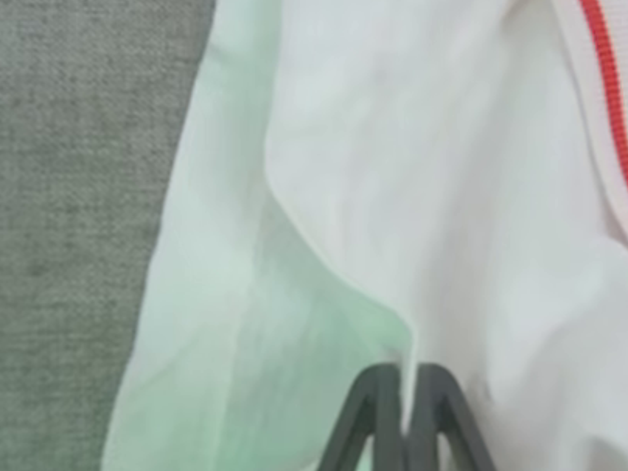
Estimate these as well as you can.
- In the actual world, pixel x=48, y=464 is how far from pixel x=213, y=75? Round it.
- 0.06 m.
- what is distance of pixel x=41, y=150 to the camera
Round it.
- 0.12 m.
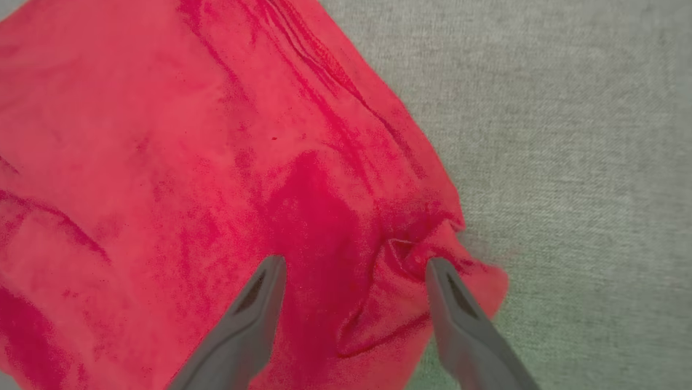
- In the actual world, pixel x=386, y=184 is how far from pixel x=661, y=263? Round it.
- 0.09 m.
- what is distance of pixel x=428, y=178 to the camera
Round it.
- 0.13 m.
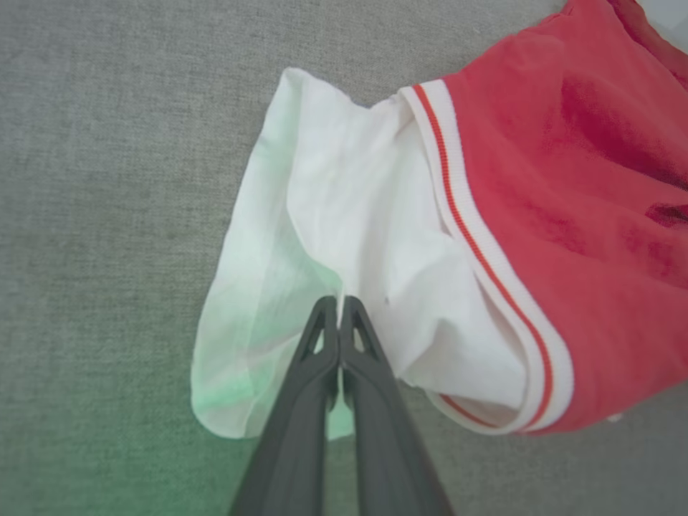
- In the actual world, pixel x=52, y=216 is how far from pixel x=453, y=450? Round it.
- 0.15 m.
- what is distance of pixel x=616, y=108 to the camera
Round it.
- 0.15 m.
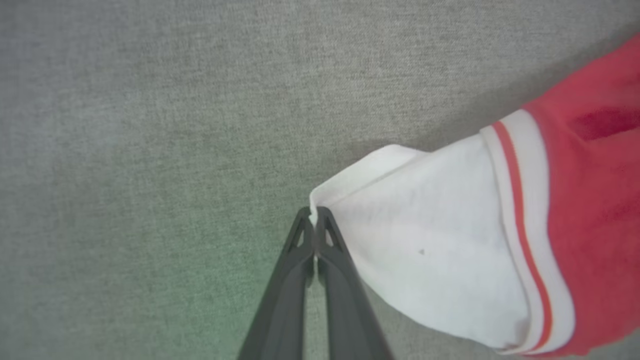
- In the actual world, pixel x=374, y=20 is how far from pixel x=246, y=130? Round it.
- 0.09 m.
- what is distance of pixel x=112, y=94 to the camera
Round it.
- 0.12 m.
